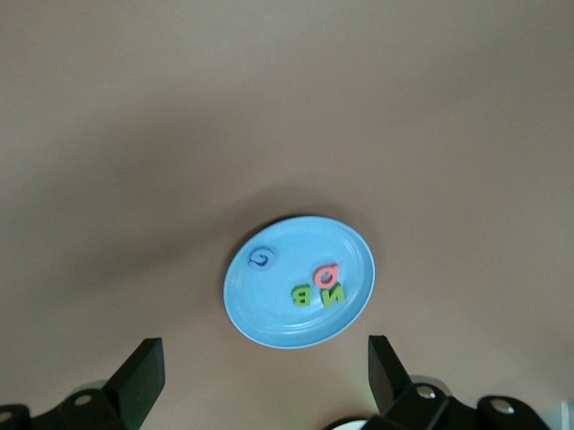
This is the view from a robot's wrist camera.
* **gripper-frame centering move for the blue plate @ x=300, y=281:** 1.1 inches right, 2.5 inches down
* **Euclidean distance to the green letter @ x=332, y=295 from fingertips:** 12.7 inches
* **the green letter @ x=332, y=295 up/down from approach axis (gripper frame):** 3.3 inches down
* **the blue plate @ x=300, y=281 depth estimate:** 18.3 inches
